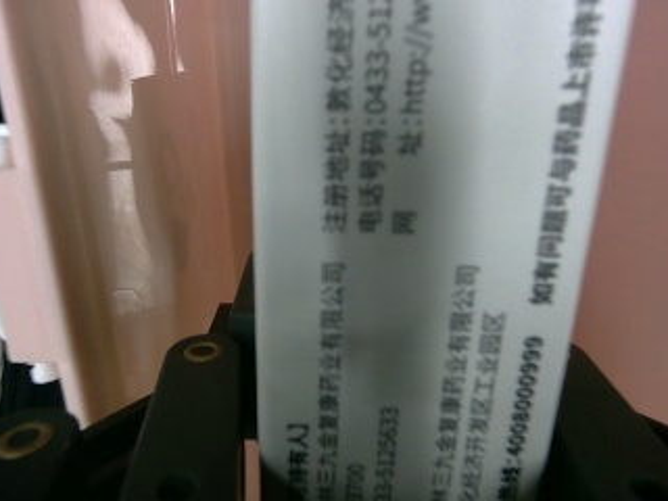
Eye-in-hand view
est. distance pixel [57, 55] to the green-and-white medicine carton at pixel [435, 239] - 6.6cm
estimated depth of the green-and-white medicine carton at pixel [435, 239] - 5.2cm
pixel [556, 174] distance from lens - 5.1cm
